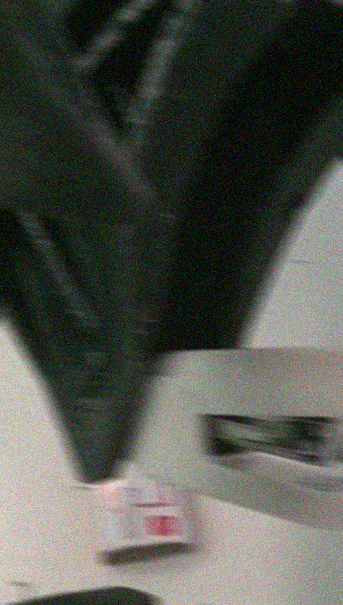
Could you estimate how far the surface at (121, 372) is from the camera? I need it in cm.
17
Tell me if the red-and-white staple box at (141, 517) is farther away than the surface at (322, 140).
Yes.
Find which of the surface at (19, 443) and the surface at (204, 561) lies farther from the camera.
surface at (19, 443)
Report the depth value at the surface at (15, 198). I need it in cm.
13
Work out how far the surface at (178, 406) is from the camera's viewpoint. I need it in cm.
17
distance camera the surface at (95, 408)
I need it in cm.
17
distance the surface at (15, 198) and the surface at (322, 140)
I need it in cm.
9
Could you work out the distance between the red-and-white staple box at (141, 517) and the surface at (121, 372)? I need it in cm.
16
